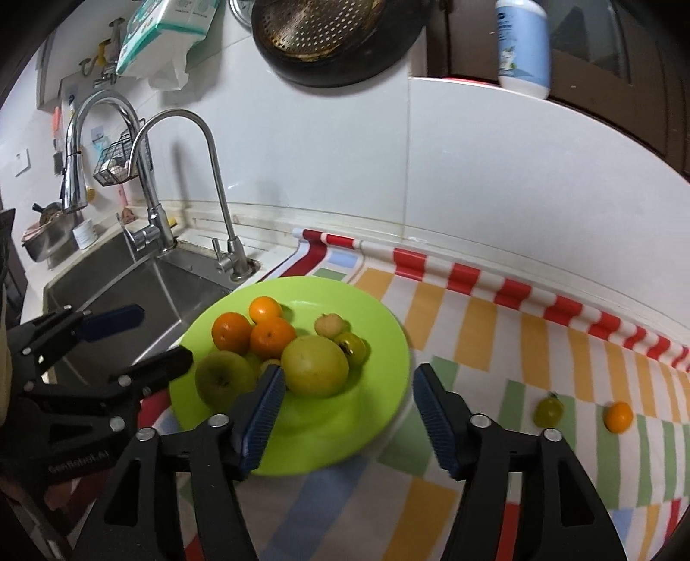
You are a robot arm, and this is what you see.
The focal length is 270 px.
Query: Is the distance from the camera to point [428, 232] greater than the distance to point [431, 454]?
Result: yes
Query: Is the distance from the camera to point [246, 314] greater than the distance to point [378, 413]?
Result: yes
Query: How far is point [303, 324] to point [428, 232], in millimetres? Roughly is fine.
Result: It comes to 186 millimeters.
Query: 600 millimeters — is point [303, 324] closer than that to the camera?
Result: yes
Query: Are the camera and point [341, 140] more than 430 millimeters apart?
Result: no
Query: Not the pixel distance, the real one: how far is point [341, 140] from point [246, 314], in millimetres? Roughly is fine.
Result: Roughly 238 millimeters in a straight line.
